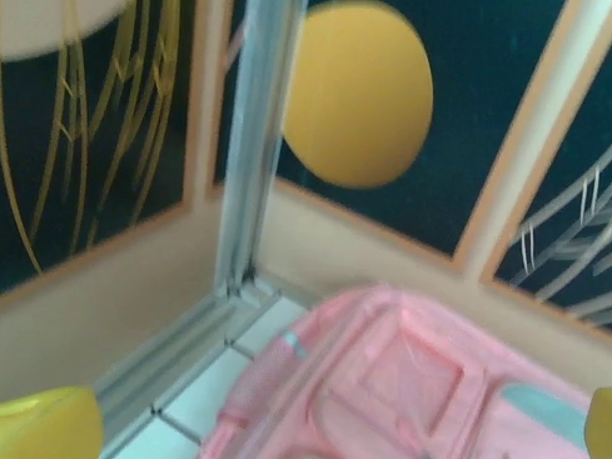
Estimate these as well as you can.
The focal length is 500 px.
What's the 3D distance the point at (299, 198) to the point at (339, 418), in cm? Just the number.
26.0

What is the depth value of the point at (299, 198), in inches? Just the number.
21.8

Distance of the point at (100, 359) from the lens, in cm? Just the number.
45.2

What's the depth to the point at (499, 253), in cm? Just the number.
46.4

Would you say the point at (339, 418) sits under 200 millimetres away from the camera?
No

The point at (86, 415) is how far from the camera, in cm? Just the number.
9.3

